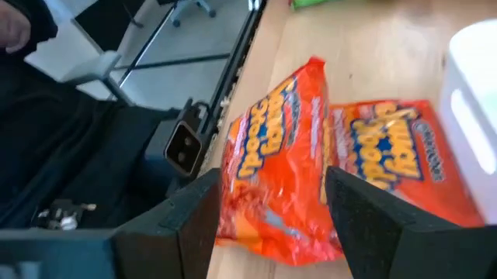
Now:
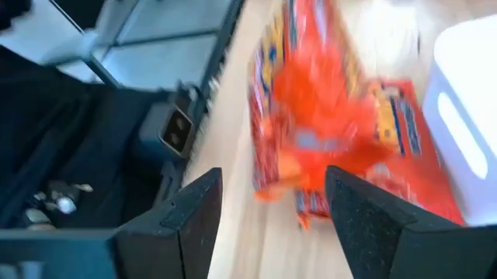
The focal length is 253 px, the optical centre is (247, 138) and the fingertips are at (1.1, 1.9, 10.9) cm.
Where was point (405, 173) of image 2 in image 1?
[425, 200]
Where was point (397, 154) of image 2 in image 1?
[415, 179]
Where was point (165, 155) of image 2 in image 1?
[170, 175]
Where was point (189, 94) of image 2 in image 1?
[200, 113]
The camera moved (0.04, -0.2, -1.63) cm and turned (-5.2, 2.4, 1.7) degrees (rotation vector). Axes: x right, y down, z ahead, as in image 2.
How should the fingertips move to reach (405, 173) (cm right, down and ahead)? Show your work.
Match in image 1: (425, 200)
Lens distortion: small
Without the rotation = (425, 200) rotated by (5.2, -2.4, -1.7) degrees = (408, 170)
Shift in x = 408 - 405 = 3 px, too small to triangulate
Depth ~ 18.1 cm
Right of the camera = (x - centre x) * depth / focal length = (405 - 247) * 18.1 / 253 = 11.3 cm
Down from the camera = (y - centre y) * depth / focal length = (173 - 138) * 18.1 / 253 = 2.5 cm
Offset = (right, down, depth) - fingertips = (11.3, 2.5, 18.1) - (1.1, 1.9, 10.9) = (10.2, 0.6, 7.2) cm
Would closing now pinch that exact spot? no
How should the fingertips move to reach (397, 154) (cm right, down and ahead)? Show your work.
Match in image 1: (415, 179)
Lens distortion: small
Without the rotation = (415, 179) rotated by (5.2, -2.4, -1.7) degrees = (399, 150)
Shift in y = 150 - 154 = -4 px, too small to triangulate
Depth ~ 19.1 cm
Right of the camera = (x - centre x) * depth / focal length = (397 - 247) * 19.1 / 253 = 11.3 cm
Down from the camera = (y - centre y) * depth / focal length = (154 - 138) * 19.1 / 253 = 1.2 cm
Offset = (right, down, depth) - fingertips = (11.3, 1.2, 19.1) - (1.1, 1.9, 10.9) = (10.2, -0.7, 8.2) cm
Would closing now pinch that exact spot? no
